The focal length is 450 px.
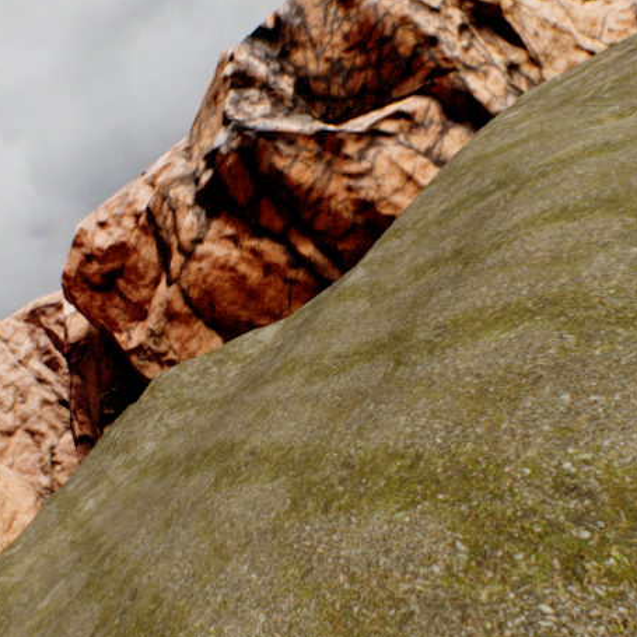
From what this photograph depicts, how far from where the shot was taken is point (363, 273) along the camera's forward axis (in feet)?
47.8

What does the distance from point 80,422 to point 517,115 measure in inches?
1395

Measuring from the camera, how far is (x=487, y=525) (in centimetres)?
392

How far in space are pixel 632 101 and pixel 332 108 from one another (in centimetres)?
1343

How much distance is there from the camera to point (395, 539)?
4.36 m

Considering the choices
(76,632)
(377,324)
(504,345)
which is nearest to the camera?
(504,345)

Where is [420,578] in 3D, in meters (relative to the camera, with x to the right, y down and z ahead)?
(0.88, 2.27, 3.77)

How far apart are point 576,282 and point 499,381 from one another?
2.18 meters

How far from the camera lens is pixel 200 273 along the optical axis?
23.2 m

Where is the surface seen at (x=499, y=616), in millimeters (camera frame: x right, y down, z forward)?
(1290, 2144, 3123)

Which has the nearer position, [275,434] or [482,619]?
[482,619]

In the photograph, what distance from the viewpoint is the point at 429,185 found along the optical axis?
17697 millimetres

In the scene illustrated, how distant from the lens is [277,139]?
69.3 feet

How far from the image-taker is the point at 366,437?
654cm

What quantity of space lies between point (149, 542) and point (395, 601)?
21.6 feet

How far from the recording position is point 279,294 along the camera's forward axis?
22429 millimetres

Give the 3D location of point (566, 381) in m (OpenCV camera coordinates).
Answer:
(2.67, 0.71, 5.06)

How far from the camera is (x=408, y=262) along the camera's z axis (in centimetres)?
1299

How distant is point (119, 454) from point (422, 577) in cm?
1930

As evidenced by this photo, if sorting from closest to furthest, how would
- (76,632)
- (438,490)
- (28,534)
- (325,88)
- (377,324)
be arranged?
(438,490)
(76,632)
(377,324)
(28,534)
(325,88)

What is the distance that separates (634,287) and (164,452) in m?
15.1

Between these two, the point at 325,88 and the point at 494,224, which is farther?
the point at 325,88

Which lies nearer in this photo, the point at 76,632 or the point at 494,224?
the point at 76,632
